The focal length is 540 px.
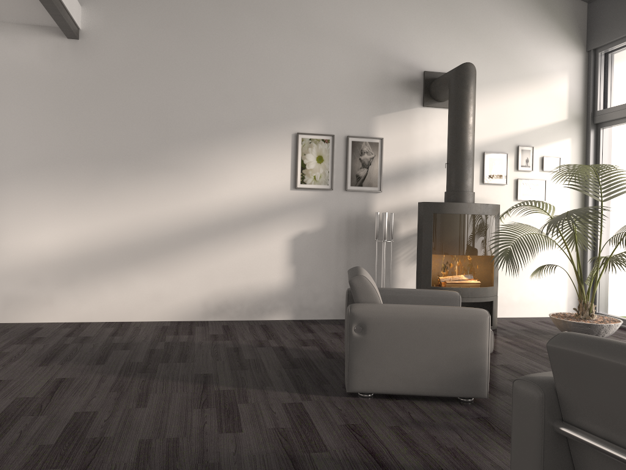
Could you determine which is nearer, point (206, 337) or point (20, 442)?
point (20, 442)

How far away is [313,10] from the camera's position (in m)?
5.63

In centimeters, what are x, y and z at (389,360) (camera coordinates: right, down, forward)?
(44, 85, 315)

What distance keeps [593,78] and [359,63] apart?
9.06ft

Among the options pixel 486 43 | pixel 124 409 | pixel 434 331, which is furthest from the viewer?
pixel 486 43

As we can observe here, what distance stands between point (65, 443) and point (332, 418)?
1.28m

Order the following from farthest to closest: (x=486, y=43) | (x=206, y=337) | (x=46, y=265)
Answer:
(x=486, y=43), (x=46, y=265), (x=206, y=337)

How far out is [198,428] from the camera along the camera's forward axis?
266 cm

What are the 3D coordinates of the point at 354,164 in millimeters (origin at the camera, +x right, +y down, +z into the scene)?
(440, -516, 5698)

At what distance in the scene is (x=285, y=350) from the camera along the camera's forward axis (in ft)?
14.0

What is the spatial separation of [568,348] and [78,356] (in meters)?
3.43

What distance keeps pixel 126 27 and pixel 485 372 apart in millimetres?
4445

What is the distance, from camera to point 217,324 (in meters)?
5.25

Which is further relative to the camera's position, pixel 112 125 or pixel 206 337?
pixel 112 125

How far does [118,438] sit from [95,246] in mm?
3006

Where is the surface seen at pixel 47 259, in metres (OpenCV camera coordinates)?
(-2.50, 0.43, 5.10)

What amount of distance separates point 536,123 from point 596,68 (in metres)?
0.94

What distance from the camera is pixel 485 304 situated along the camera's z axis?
5537 mm

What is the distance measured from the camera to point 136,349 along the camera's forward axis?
13.7 ft

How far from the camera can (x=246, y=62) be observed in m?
5.48

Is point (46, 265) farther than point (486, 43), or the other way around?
point (486, 43)

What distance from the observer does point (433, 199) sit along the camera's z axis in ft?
19.3

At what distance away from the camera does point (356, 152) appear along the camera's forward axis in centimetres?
570
